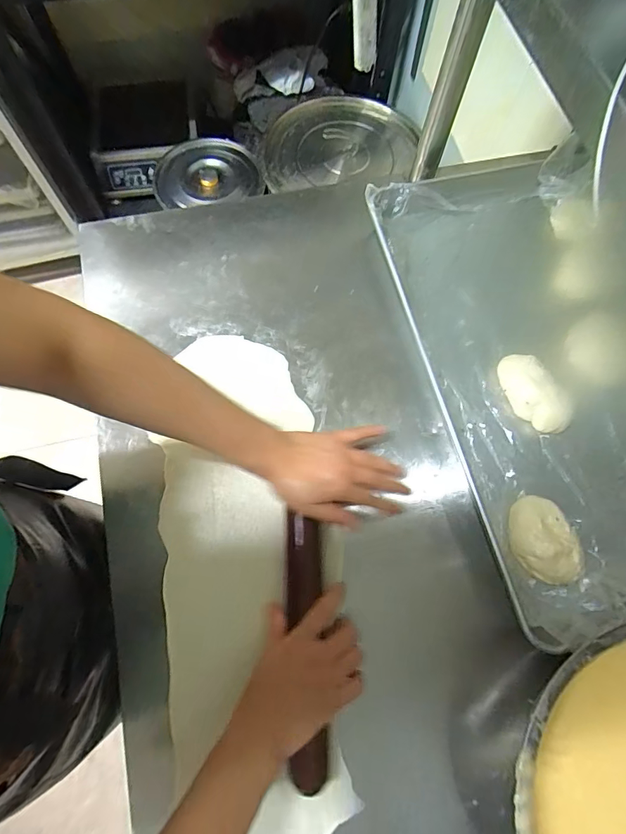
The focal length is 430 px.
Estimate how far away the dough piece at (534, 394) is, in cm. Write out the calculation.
Edge pixels: (503, 358), (563, 431)
Physical span ≈ 11.9 cm
Apparent span = √((563 - 503)² + (431 - 358)²) = 94 px
Depth = focal length × physical span / apparent span = 430 × 11.9 / 94 = 54.4 cm
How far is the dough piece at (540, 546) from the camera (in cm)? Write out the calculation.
Edge pixels: (517, 499), (573, 583)
Physical span ≈ 11.3 cm
Apparent span = √((573 - 517)² + (583 - 499)²) = 101 px
Depth = focal length × physical span / apparent span = 430 × 11.3 / 101 = 48.1 cm
